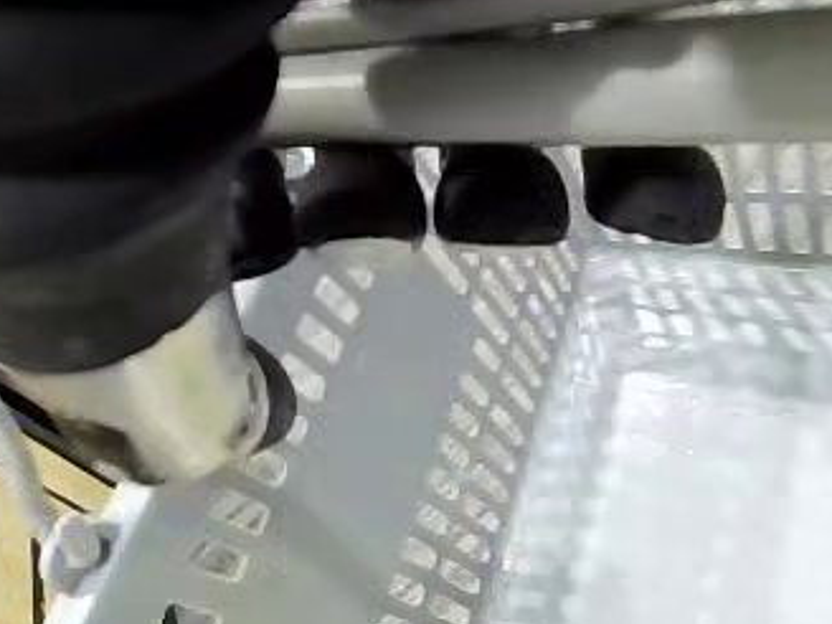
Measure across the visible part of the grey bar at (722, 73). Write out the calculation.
True span ~ 1.1 cm
Edge pixels: (722, 21), (724, 140)
Span in the image = sqrt((724 - 722)**2 + (140 - 21)**2) = 119 px
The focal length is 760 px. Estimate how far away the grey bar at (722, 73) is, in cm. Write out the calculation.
Distance from the camera = focal length * true span / span in the image = 760 * 1.1 / 119 = 7.0 cm
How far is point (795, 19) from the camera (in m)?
0.071
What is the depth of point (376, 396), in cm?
22.7
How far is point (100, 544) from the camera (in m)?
0.149
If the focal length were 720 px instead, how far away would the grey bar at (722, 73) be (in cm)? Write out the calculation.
Distance from the camera = focal length * true span / span in the image = 720 * 1.1 / 119 = 6.7 cm
